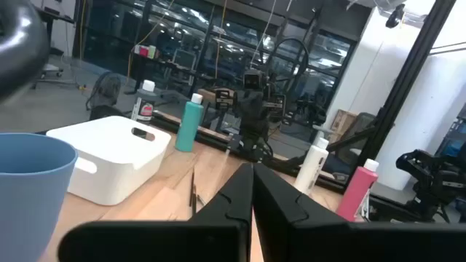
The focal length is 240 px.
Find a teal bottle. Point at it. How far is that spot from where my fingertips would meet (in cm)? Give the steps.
Where the fingertips would meet: at (256, 174), depth: about 11.0 cm
Teal bottle: at (193, 108), depth: about 64.2 cm
Ahead = object depth - fingertip depth = 64.2 - 11.0 = 53.2 cm
Right of the fingertips: about -12.2 cm
Down from the fingertips: about -8.6 cm
Distance = sqrt(ahead^2 + right^2 + down^2) = sqrt(53.2^2 + (-12.2)^2 + (-8.6)^2) = 55.3 cm
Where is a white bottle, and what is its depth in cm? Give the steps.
Position in the image: (317, 153)
Edges: (304, 161), (321, 169)
Apparent span = sqrt((321 - 304)^2 + (169 - 161)^2) = 19 px
True span: about 4.9 cm
Distance = focal length * true span / apparent span = 240 * 4.9 / 19 = 61.9 cm
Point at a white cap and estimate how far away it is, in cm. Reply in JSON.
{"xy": [371, 164], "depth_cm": 57.9}
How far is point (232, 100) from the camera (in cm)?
62.7
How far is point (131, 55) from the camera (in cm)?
412.5
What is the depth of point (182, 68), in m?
4.20
